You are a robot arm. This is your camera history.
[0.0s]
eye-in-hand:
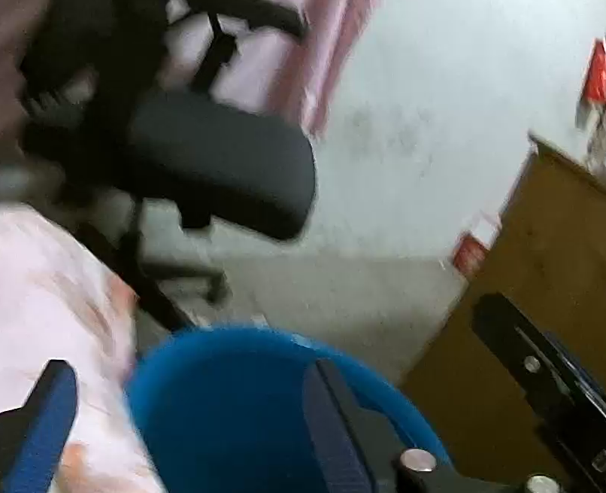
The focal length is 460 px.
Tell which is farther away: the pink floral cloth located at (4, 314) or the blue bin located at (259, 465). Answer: the blue bin
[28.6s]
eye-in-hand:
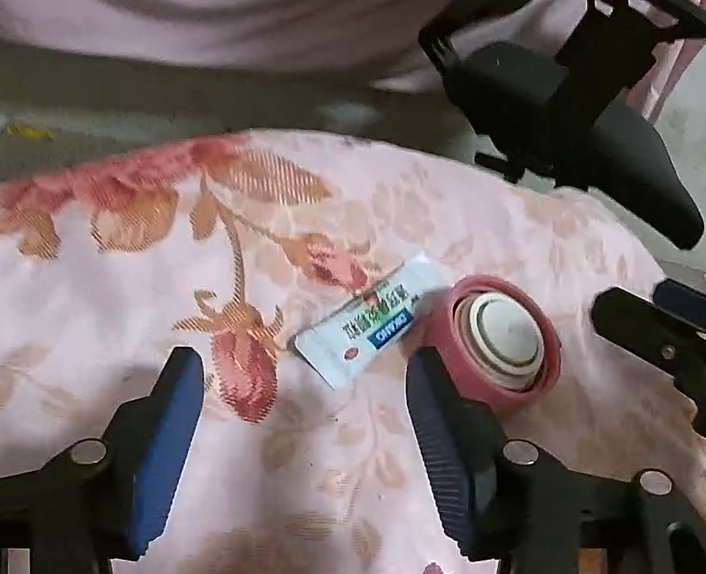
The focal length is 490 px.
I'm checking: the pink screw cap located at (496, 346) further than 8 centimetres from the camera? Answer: yes
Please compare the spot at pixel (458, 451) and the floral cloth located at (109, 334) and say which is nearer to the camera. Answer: the spot at pixel (458, 451)
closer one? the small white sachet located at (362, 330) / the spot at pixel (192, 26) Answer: the small white sachet located at (362, 330)
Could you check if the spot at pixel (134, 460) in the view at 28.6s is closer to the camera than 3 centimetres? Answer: no
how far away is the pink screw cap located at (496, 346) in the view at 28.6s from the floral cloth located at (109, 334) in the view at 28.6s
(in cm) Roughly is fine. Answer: 13 centimetres
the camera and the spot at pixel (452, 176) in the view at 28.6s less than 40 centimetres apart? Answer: yes
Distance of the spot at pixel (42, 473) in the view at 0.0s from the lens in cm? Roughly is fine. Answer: 8 centimetres
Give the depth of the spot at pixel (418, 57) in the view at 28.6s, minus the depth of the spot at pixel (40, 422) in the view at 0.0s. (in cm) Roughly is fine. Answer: 82 centimetres
